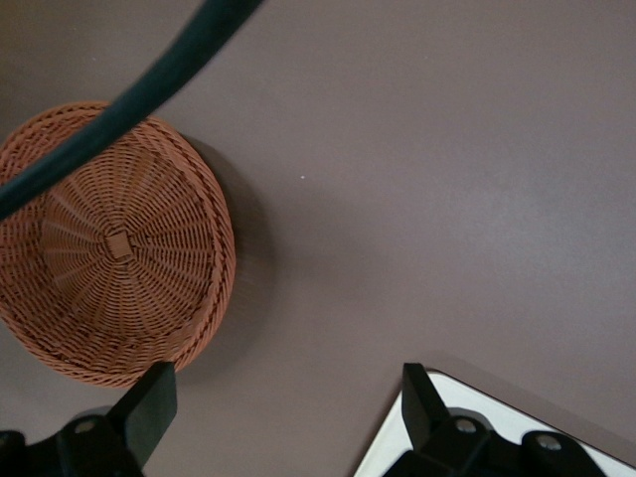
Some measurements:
Depth estimate for the tray at column 471, row 398, please.
=> ~39.7cm
Which one is more in the foreground, the point at column 449, row 108 or the point at column 53, row 96?
=> The point at column 449, row 108
Checking: how far is the point at column 481, row 84 from my camera right now?
=> ~36.2cm
Check whether the distance from the camera to the basket at column 114, row 243 is below 22cm. Return a boolean.
=> False
How big is the depth gap between the point at column 310, row 461 and the point at column 493, row 170?
=> ~7.0cm
How far does the tray at column 471, row 398 sit from the basket at column 114, row 243?
=> ~41.6cm
Let me check the distance from the point at column 481, row 84 to the point at column 321, row 93.
=> ~15.3cm
